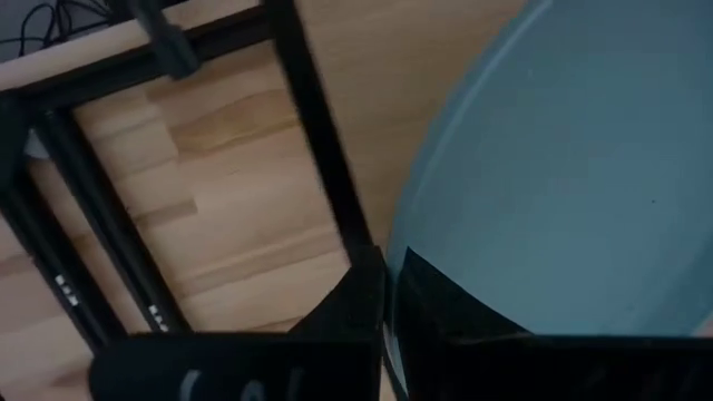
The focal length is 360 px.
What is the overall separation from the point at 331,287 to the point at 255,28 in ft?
0.71

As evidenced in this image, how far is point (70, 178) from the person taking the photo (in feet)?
0.86

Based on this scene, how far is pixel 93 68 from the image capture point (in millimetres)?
254

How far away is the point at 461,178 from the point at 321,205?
0.19 metres

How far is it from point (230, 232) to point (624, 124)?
0.889 feet

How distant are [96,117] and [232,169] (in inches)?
4.10

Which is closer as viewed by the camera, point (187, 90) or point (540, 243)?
point (540, 243)

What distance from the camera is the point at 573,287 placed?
0.15 meters

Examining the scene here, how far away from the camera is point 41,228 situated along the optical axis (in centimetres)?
26.8

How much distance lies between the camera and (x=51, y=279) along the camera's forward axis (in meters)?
0.28

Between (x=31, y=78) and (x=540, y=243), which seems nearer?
(x=540, y=243)

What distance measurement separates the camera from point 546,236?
142 mm

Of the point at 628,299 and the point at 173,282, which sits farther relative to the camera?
the point at 173,282

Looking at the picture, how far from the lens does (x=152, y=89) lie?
265 mm

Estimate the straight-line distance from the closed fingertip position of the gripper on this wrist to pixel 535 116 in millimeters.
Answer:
69

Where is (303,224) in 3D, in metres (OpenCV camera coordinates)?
(-0.047, 0.017, 0.304)

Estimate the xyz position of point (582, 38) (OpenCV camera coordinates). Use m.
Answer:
(0.068, -0.051, 0.109)

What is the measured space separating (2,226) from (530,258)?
0.35 m

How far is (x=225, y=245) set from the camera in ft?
0.99

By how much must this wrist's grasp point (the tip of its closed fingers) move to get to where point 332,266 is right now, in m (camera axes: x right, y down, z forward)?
(-0.034, 0.036, 0.208)

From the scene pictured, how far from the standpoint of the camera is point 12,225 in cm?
26.1

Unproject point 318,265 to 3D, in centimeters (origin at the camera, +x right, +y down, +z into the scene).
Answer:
(-3.6, 5.4, 31.6)

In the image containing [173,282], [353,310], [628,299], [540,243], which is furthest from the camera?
[173,282]

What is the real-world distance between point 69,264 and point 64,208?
44mm

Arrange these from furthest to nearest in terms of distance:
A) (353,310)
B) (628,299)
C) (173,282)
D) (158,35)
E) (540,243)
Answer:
(173,282)
(158,35)
(628,299)
(540,243)
(353,310)

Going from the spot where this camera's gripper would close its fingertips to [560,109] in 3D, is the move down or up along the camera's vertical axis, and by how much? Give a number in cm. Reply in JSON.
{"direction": "up", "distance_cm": 5.1}

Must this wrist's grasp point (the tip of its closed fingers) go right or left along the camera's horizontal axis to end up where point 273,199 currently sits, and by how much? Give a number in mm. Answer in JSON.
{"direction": "left", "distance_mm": 80}
